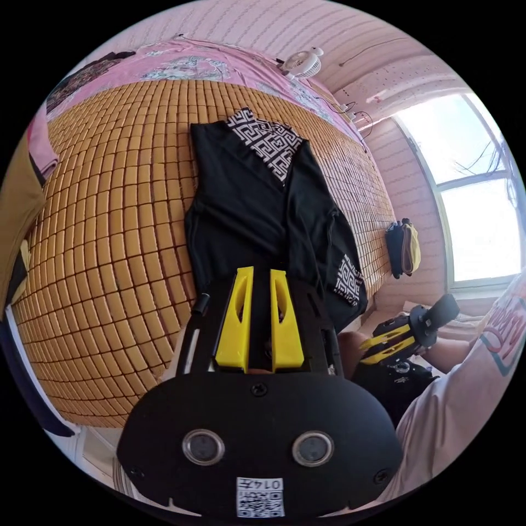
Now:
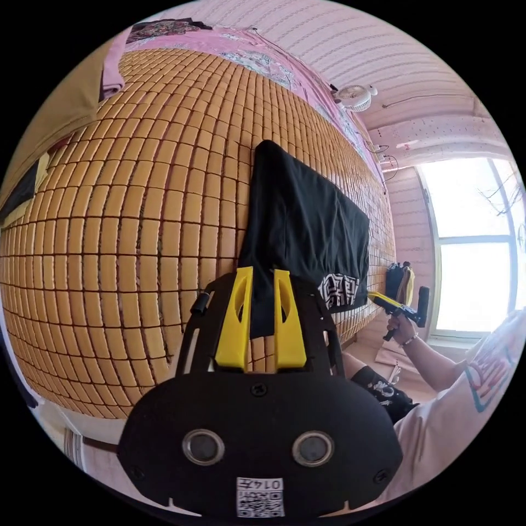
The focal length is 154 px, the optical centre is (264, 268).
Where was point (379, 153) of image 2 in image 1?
[348, 111]
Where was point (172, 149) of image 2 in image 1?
[107, 198]
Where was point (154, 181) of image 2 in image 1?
[101, 232]
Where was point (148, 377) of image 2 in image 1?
[140, 387]
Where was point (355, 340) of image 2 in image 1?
[375, 308]
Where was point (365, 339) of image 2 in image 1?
[384, 306]
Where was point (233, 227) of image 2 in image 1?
[172, 246]
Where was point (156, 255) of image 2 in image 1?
[117, 291]
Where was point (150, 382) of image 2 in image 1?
[143, 391]
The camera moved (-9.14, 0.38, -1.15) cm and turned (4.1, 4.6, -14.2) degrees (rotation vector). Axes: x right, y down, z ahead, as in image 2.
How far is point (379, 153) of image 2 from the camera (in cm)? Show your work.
In image 1: (348, 111)
Lens distortion: too large to triangulate
Estimated depth: about 74.8 cm
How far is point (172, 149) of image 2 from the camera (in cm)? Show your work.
In image 1: (107, 198)
Lens distortion: too large to triangulate
Estimated depth: about 13.9 cm
